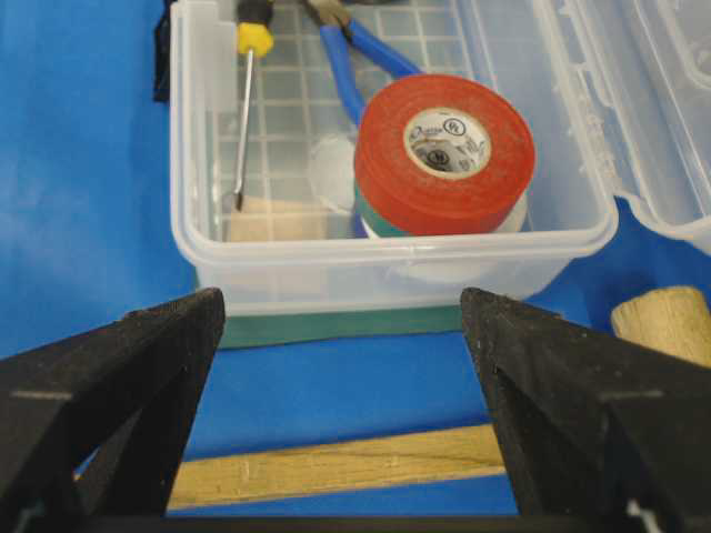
<question>Of the spot at [554, 508] and the spot at [320, 495], is the latter farther from the camera? (yes/no)</question>
<answer>Yes.</answer>
<question>The spot at [498, 184] is it farther from camera than the spot at [88, 225]? (yes/no)</question>
<answer>No.</answer>
<question>Which is more close to camera, the spot at [67, 109] or the spot at [320, 514]?</question>
<answer>The spot at [320, 514].</answer>
<question>Depth estimate for the spot at [653, 298], please. Use cm.</question>
<answer>31.7 centimeters.</answer>
<question>Can you measure the spot at [554, 508] to the spot at [67, 109] (cm)?</question>
<answer>34.4 centimeters.</answer>
<question>How far is the spot at [653, 298] located from the spot at [320, 495] (cm)?</question>
<answer>16.8 centimeters.</answer>
